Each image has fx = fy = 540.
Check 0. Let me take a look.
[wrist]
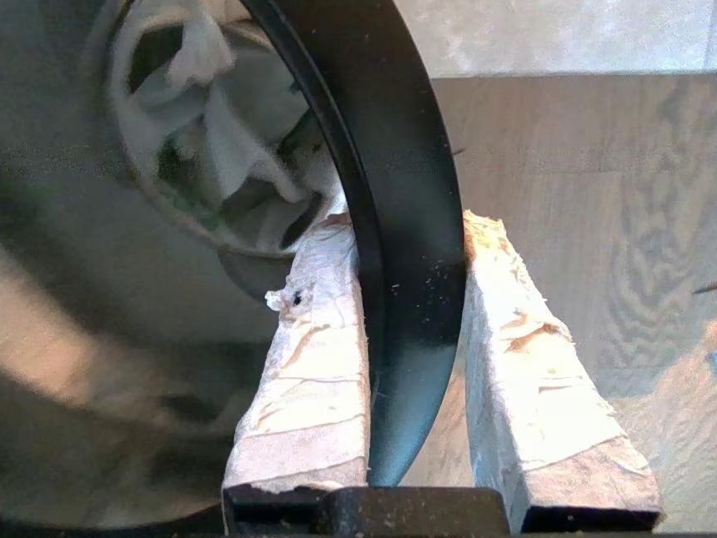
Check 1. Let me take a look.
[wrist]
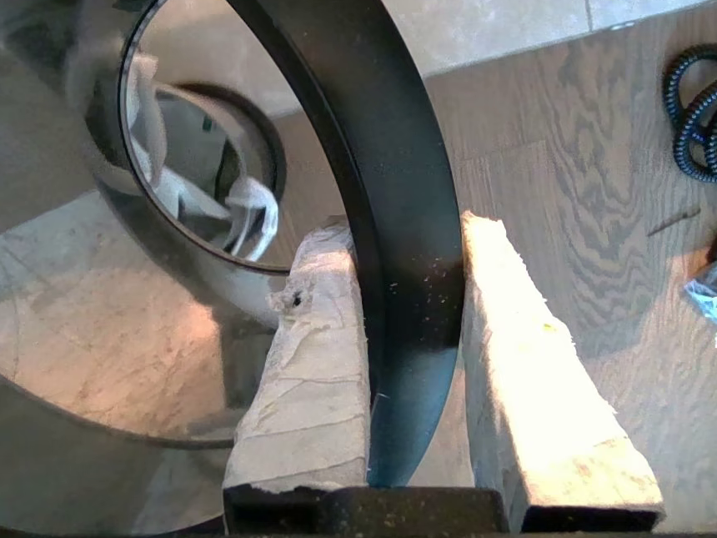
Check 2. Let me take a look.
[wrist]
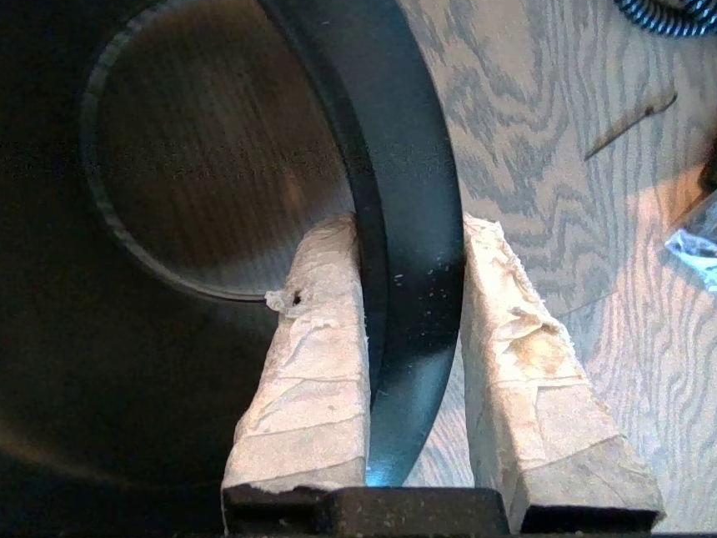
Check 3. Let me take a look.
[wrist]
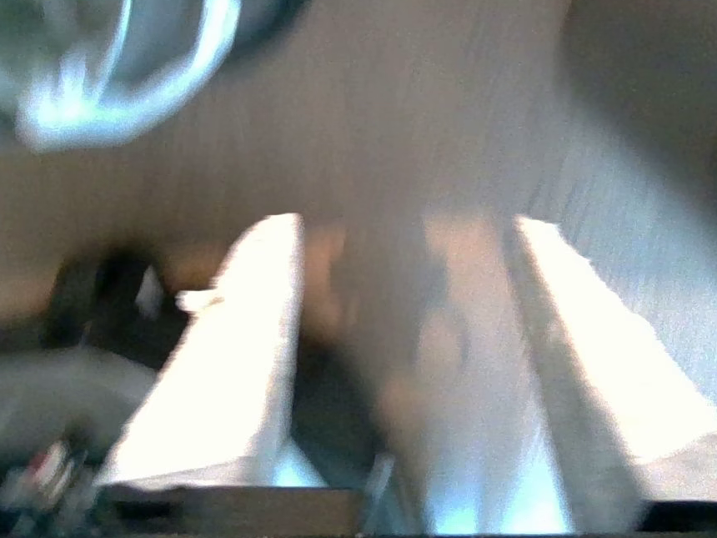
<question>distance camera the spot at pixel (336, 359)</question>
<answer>The depth is 702 millimetres.</answer>
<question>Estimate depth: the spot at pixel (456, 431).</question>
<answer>Roughly 742 millimetres.</answer>
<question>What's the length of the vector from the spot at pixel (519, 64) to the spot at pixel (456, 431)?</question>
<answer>It comes to 483 millimetres.</answer>
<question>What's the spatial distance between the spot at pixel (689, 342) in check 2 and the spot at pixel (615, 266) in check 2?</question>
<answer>Around 112 millimetres.</answer>
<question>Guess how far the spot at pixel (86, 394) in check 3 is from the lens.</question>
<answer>429 millimetres from the camera.</answer>
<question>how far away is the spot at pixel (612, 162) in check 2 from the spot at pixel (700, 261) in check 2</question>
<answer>It's about 106 millimetres.</answer>
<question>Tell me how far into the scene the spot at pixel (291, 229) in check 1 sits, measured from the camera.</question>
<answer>746 millimetres, roughly.</answer>
